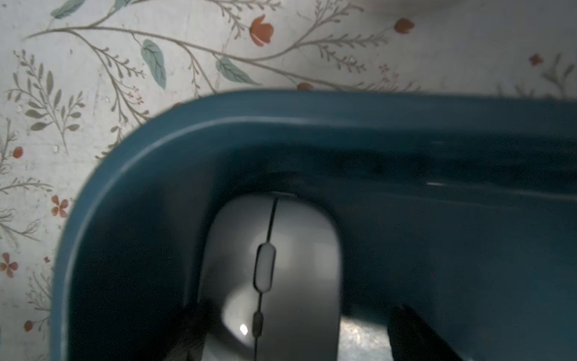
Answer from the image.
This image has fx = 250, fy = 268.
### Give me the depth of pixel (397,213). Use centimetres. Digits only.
9.8

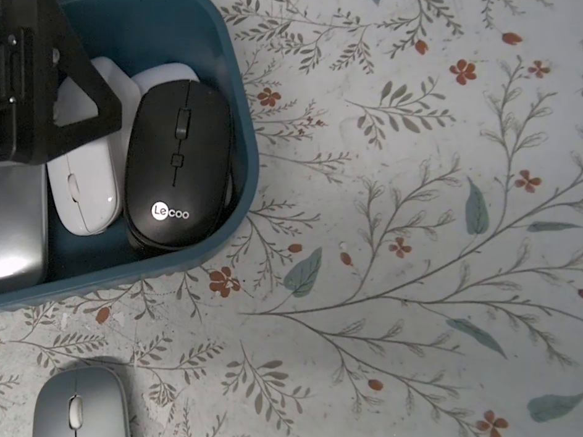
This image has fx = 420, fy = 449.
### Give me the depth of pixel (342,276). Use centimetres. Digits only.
27.3

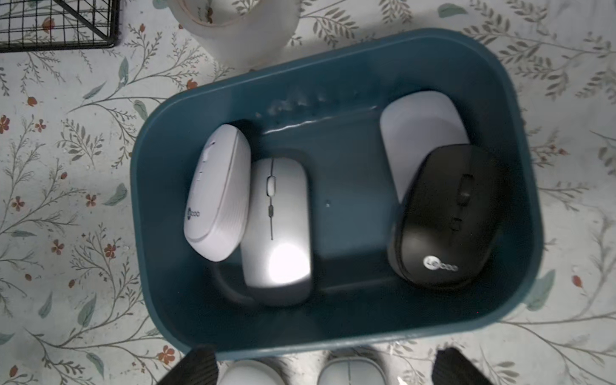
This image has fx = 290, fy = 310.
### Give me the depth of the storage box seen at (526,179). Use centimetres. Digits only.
14.8

